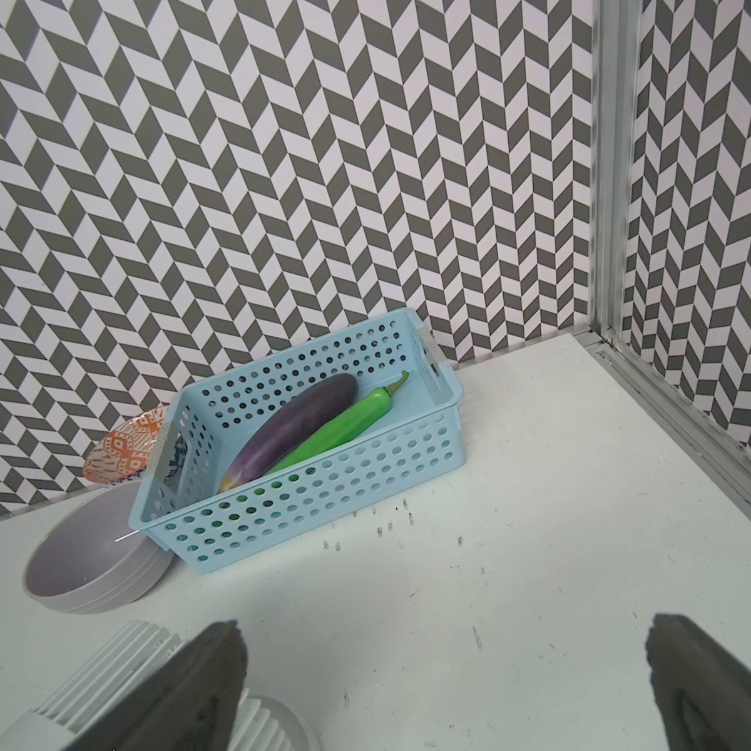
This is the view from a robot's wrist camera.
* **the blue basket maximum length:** 30.0 cm.
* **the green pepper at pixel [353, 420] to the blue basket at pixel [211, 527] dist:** 17.3 cm.
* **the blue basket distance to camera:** 35.9 cm.
